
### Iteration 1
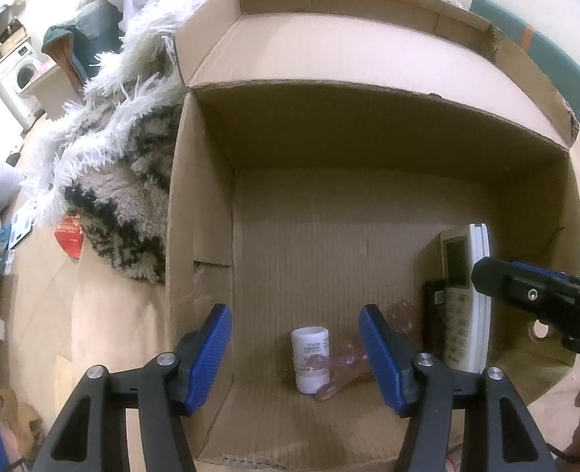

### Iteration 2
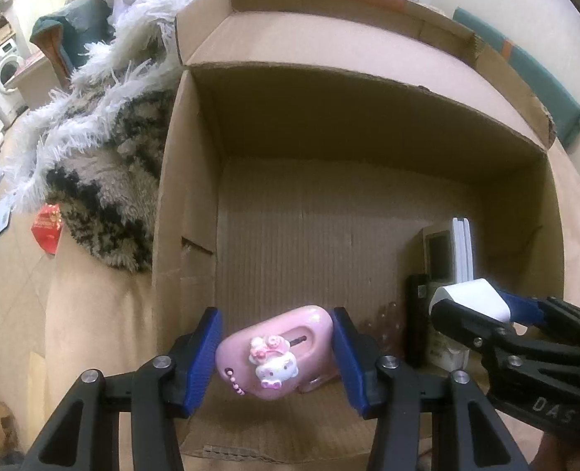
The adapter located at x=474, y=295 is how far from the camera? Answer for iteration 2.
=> 4.6 inches
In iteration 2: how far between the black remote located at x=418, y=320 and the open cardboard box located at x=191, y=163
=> 7.8 inches
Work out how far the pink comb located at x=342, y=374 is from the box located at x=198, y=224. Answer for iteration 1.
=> 5.4 inches
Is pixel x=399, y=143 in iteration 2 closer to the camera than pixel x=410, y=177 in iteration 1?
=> Yes
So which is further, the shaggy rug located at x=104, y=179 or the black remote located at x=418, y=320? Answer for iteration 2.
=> The black remote
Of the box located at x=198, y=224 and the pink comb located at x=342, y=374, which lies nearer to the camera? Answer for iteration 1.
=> The box
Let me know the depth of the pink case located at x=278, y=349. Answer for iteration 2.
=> 3.6 inches
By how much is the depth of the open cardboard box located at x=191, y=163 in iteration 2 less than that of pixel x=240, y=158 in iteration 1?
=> 2.5 inches
